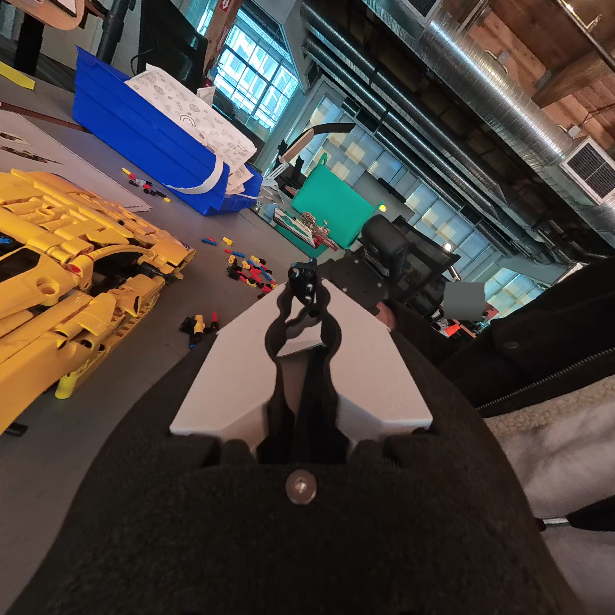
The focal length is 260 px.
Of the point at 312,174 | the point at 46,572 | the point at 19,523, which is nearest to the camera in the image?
the point at 46,572

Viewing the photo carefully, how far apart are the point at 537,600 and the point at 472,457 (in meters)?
0.023

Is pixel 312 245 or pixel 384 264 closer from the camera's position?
pixel 384 264

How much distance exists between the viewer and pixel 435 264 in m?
1.198

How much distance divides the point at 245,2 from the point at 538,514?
22.825 feet

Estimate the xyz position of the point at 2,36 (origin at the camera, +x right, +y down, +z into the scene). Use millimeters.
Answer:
(-2922, -2594, 2469)

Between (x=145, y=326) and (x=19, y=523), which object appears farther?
(x=145, y=326)

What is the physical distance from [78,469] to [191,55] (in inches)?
67.56

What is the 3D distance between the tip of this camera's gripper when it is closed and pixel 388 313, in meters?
0.265

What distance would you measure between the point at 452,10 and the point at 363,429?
15.528 feet

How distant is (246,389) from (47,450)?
0.125 meters

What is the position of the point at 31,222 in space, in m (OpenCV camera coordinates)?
(-0.141, -0.044, 0.132)

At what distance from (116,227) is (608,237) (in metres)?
4.993

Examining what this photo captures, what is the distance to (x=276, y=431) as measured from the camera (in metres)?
0.212

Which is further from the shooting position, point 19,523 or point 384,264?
point 384,264

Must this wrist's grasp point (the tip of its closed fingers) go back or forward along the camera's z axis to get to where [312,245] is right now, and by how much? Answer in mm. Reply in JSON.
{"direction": "forward", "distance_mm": 760}

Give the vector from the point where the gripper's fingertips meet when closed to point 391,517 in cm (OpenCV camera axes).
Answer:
(1.5, 5.2, -10.7)

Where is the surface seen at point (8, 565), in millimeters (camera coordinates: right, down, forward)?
(-109, 94, 94)

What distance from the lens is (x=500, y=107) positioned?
2771 mm

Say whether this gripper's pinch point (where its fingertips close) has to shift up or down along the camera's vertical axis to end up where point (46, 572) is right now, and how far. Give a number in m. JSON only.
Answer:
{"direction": "down", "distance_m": 0.058}

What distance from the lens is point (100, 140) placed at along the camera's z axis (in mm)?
445

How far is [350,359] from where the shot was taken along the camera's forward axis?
3.30 inches

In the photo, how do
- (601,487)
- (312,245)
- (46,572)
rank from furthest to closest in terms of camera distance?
(312,245) > (601,487) > (46,572)

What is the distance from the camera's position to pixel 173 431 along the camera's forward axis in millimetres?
63

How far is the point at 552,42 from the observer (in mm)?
2724

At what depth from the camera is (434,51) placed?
2701 mm

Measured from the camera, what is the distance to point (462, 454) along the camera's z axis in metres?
0.059
